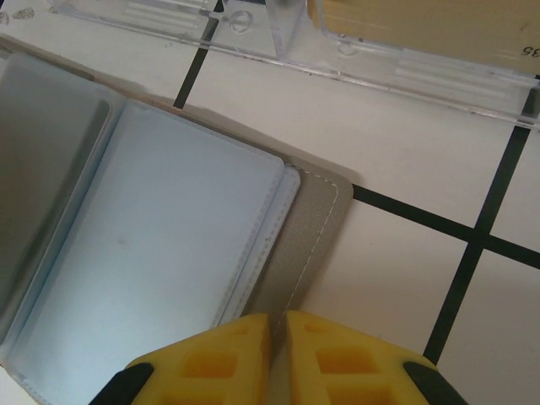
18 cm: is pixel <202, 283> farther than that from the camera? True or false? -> False.
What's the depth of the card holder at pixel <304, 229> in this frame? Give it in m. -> It's roughly 0.095 m from the lens.
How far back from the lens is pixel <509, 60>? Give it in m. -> Pixel <509, 60> sits about 0.085 m away.
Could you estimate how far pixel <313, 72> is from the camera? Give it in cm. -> Roughly 10.3 cm.
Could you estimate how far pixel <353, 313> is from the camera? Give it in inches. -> Close to 3.6 in.
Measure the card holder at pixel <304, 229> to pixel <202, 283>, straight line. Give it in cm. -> That's roughly 3.2 cm.
